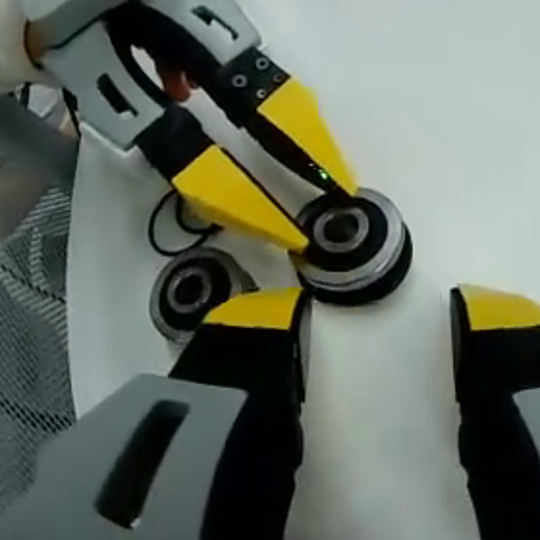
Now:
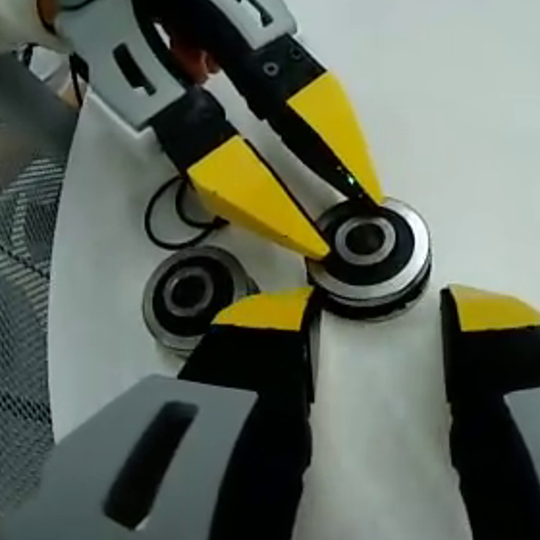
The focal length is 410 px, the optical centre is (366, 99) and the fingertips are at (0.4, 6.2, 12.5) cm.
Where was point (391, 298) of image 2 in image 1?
[370, 281]
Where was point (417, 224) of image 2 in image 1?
[390, 210]
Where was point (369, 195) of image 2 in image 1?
[342, 187]
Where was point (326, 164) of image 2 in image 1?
[300, 163]
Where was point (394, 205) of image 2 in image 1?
[367, 194]
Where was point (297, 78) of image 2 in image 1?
[264, 86]
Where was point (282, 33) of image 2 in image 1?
[248, 47]
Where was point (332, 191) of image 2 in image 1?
[311, 188]
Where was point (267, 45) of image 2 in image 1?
[234, 59]
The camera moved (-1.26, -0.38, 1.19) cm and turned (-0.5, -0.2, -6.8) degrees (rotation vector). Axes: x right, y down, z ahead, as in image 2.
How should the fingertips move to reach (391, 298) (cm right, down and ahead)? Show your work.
In image 1: (370, 281)
Lens distortion: too large to triangulate
Depth ~ 11.5 cm
Right of the camera ~ 0.8 cm
Down from the camera ~ 6.1 cm
From the fingertips = (right, down, depth) - fingertips = (0.8, 6.1, 11.5) - (0.4, 6.2, 12.5) = (0.4, -0.1, -1.0) cm
Is that point where the fingertips would close? yes
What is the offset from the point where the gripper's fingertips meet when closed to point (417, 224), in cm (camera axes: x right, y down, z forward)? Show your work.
In image 1: (390, 210)
Lens distortion: small
With the camera's turn undone = (390, 210) rotated by (0.5, 0.2, 6.8) degrees = (378, 208)
Parallax in x = 378 - 417 = -39 px
Pixels from centre = 378 - 366 = 12 px
Depth = (focal length * move right - pixels from centre * move ahead) / parallax = (410 * (-1.26) - 12 * 1.19) / (-39) = (-516.6 - 14.28) / (-39) = -530.88 / (-39) = 13.6 cm
Right of the camera ~ 1.8 cm
Down from the camera ~ 4.3 cm
From the fingertips = (right, down, depth) - fingertips = (1.8, 4.3, 13.6) - (0.4, 6.2, 12.5) = (1.4, -1.9, 1.1) cm
Is that point where the fingertips would close? no
